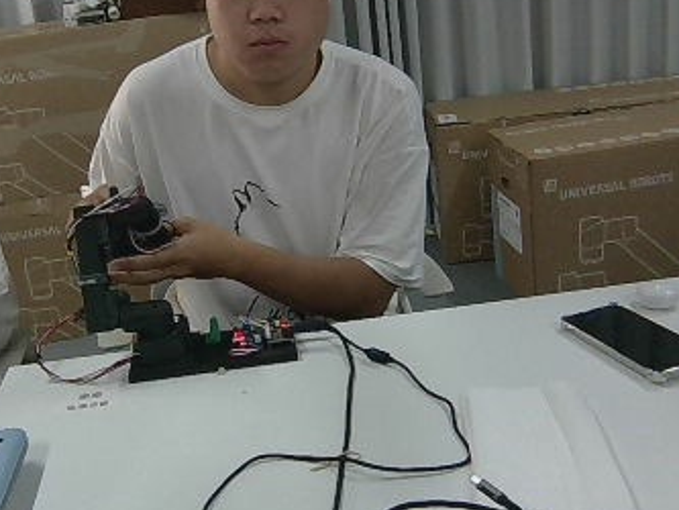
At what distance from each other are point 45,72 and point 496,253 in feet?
4.89

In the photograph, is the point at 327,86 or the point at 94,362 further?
the point at 327,86

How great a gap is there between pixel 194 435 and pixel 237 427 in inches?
1.74

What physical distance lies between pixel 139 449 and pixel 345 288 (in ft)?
1.61

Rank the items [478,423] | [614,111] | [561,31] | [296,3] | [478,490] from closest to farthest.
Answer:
[478,490] < [478,423] < [296,3] < [614,111] < [561,31]

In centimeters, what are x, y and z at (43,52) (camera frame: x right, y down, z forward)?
(-86.0, -59.1, 269.2)

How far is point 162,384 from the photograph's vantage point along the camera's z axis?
1.07 m

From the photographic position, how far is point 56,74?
2717mm

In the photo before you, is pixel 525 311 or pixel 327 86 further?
pixel 327 86

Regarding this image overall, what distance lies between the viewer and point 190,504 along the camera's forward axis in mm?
851

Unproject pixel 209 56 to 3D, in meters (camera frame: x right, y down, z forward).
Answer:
(-0.192, -0.294, 1.382)

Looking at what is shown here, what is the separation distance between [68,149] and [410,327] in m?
1.92

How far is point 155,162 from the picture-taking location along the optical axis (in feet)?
4.57

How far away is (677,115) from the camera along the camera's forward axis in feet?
9.52

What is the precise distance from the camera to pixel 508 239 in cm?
289.9

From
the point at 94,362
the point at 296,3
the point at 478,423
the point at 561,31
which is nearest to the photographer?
the point at 478,423

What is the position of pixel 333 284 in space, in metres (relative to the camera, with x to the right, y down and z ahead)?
(-0.009, 0.042, 1.351)

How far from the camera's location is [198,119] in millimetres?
1368

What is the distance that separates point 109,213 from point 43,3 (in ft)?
7.04

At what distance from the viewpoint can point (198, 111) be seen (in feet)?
4.48

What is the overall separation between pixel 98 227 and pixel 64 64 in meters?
1.71

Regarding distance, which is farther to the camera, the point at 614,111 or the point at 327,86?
the point at 614,111

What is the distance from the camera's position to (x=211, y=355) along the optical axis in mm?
1099
